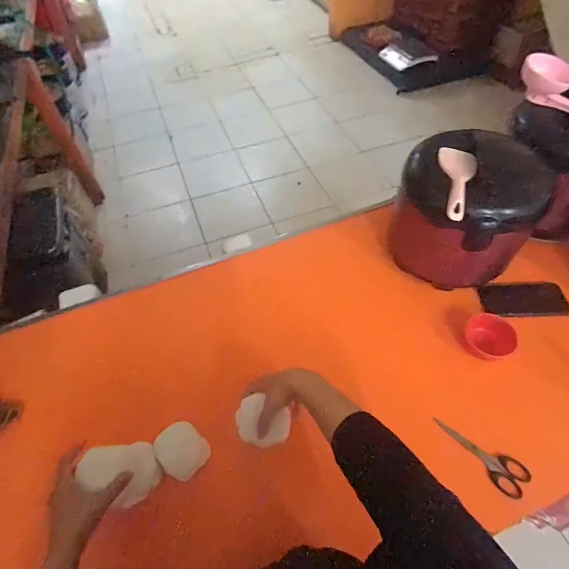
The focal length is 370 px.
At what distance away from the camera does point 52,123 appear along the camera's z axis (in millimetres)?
1836

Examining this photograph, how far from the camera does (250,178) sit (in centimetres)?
257.5

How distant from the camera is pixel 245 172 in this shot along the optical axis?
2608mm

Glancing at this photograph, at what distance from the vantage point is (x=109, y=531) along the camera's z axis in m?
0.50

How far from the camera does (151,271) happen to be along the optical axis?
6.885ft

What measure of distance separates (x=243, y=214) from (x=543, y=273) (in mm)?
1676

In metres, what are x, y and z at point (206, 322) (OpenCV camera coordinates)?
(-0.199, 0.097, 0.937)

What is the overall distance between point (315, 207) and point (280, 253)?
1.51 meters

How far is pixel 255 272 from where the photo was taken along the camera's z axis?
0.92m

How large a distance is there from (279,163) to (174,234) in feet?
2.88

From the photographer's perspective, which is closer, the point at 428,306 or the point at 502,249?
the point at 502,249

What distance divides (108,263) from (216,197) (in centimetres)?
79.1

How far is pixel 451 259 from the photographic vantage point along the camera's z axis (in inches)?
30.55

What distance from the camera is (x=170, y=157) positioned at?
2711 millimetres

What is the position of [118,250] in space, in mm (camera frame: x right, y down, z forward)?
(-1020, -210, 2261)

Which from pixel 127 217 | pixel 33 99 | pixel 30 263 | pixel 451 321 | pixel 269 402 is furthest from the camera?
pixel 127 217

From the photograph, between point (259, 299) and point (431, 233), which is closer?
point (431, 233)

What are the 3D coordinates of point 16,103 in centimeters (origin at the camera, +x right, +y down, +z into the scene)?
(-104.3, -70.4, 142.8)

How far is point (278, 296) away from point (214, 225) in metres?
1.42

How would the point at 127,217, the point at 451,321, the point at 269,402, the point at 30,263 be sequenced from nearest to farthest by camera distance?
the point at 269,402 → the point at 451,321 → the point at 30,263 → the point at 127,217

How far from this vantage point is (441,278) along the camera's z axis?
0.80 meters

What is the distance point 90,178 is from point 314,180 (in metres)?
1.35

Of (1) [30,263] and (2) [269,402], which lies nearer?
(2) [269,402]
